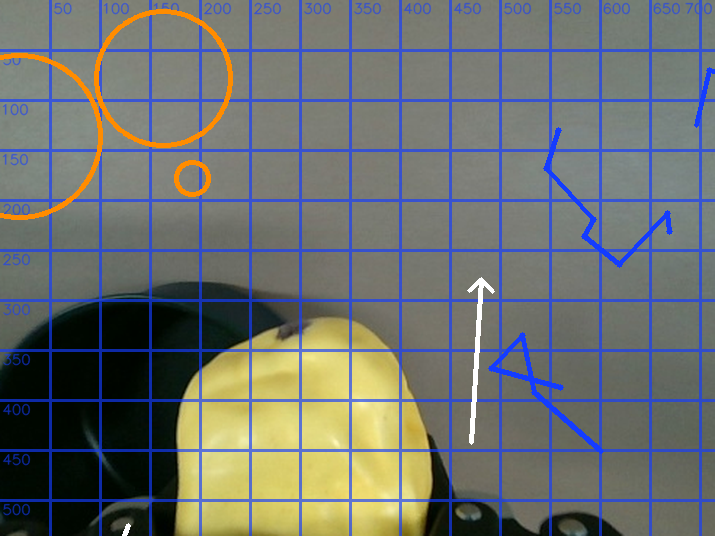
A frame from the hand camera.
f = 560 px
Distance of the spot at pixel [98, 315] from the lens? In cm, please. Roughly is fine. ~33 cm
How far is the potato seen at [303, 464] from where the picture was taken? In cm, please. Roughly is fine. ~12 cm
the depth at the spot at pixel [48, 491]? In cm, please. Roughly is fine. ~31 cm
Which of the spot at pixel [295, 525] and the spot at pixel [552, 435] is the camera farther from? the spot at pixel [552, 435]
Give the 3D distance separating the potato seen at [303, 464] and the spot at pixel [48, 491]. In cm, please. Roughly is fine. ~26 cm
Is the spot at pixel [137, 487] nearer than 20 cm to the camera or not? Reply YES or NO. NO
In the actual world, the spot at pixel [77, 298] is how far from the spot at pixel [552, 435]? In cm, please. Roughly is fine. ~31 cm
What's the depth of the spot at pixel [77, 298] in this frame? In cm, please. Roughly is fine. ~36 cm
